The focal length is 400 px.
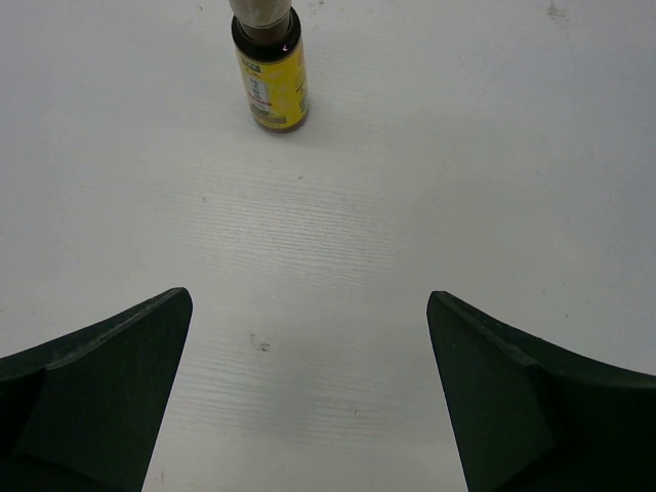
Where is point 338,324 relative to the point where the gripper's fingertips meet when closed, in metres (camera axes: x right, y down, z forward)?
(0.016, 0.036, 0.148)

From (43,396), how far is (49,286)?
0.268 metres

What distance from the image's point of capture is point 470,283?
30.3 cm

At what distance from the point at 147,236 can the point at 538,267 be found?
29.8cm

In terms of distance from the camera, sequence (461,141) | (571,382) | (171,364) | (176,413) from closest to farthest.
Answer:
1. (571,382)
2. (171,364)
3. (176,413)
4. (461,141)

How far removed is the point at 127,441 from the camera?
103 mm

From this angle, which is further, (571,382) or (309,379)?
(309,379)

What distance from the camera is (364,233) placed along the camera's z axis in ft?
0.996

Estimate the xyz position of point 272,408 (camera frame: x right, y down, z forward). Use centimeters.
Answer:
(-3.8, 11.4, 29.2)

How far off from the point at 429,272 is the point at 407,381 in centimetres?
8.3

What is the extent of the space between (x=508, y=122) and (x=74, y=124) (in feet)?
1.106

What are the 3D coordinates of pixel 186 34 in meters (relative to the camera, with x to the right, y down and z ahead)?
(-0.108, -0.171, 0.311)

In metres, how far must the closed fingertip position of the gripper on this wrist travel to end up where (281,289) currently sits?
0.152

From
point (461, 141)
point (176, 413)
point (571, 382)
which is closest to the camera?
point (571, 382)

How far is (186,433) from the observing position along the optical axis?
0.946 ft

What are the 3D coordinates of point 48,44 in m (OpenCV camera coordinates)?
(-0.213, -0.161, 0.307)

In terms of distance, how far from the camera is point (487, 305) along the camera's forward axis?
302mm

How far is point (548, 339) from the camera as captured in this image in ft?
0.991

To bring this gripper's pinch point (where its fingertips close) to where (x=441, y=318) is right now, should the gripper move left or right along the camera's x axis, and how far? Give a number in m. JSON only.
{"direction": "right", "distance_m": 0.045}

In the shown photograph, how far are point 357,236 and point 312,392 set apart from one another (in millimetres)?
120

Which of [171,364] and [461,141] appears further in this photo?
[461,141]

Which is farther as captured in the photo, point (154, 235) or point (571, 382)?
point (154, 235)

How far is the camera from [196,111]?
30.6cm

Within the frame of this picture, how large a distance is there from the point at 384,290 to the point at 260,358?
0.343 ft

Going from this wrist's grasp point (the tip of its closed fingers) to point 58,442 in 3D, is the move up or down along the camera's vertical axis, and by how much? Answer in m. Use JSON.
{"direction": "down", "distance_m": 0.020}

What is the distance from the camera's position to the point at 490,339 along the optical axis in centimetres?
9.6

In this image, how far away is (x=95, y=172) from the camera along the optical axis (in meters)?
0.300
